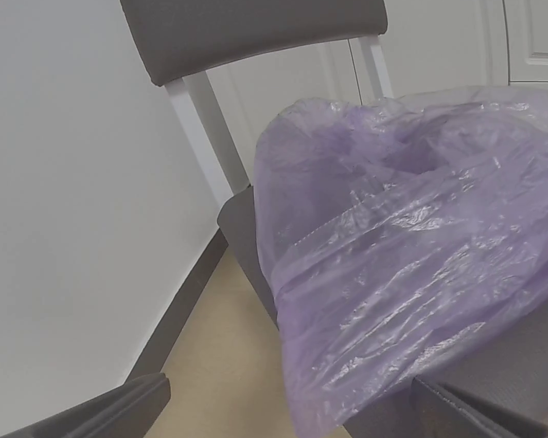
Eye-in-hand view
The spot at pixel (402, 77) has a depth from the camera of 59 cm.
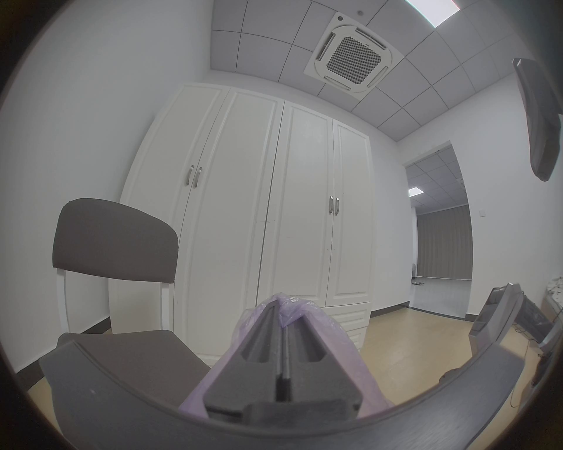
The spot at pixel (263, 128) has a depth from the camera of 83 cm.
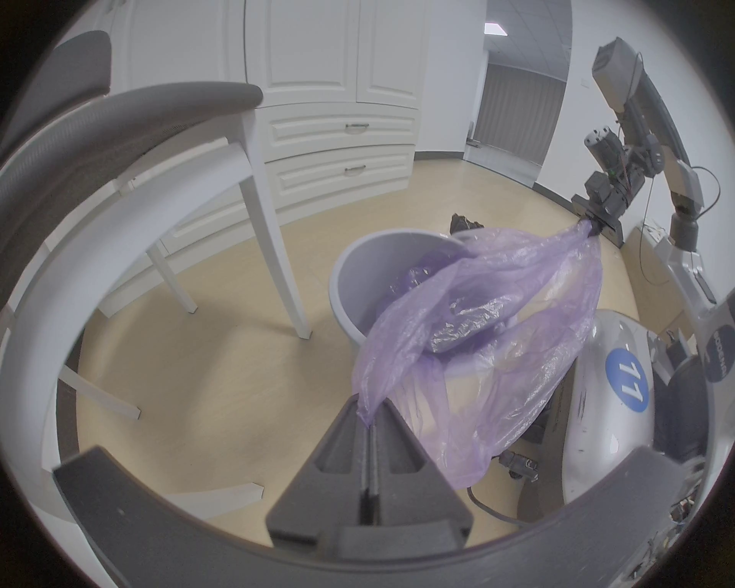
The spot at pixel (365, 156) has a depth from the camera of 76 cm.
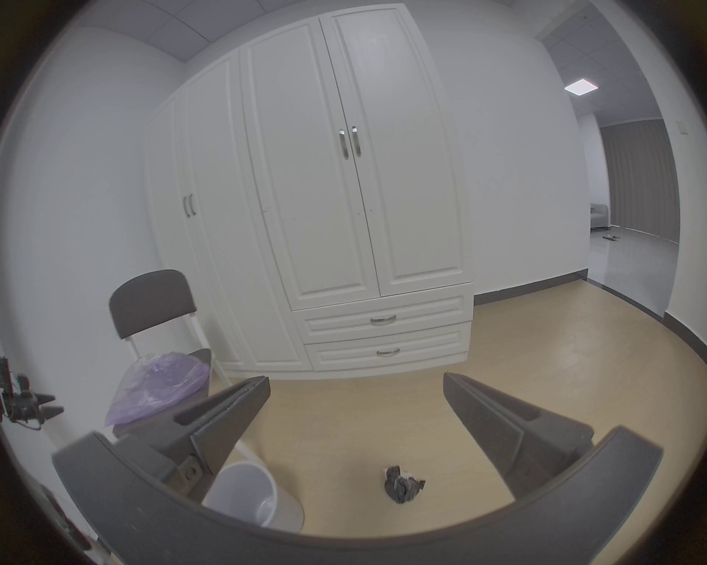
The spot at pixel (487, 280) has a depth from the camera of 126 cm.
